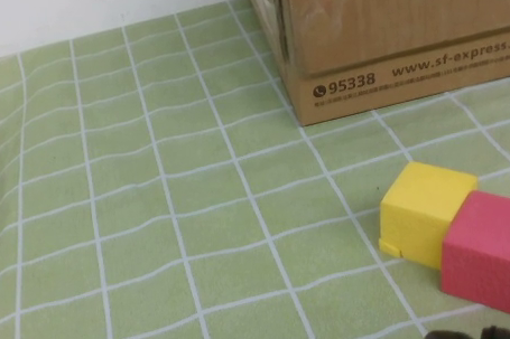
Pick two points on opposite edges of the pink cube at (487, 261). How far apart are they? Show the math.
Physical size ≈ 5.1 cm
Edges: (475, 301), (508, 198)
Size in the image = sqrt((508 - 475)^2 + (301 - 198)^2) = 108 px
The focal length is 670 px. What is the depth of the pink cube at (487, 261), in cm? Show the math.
Distance = focal length * physical size / size in the image = 670 * 5.1 / 108 = 31.6 cm
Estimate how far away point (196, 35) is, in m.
0.585
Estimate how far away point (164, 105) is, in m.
0.509
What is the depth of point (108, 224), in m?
0.417
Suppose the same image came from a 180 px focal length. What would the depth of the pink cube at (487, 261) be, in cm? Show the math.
Distance = focal length * physical size / size in the image = 180 * 5.1 / 108 = 8.5 cm
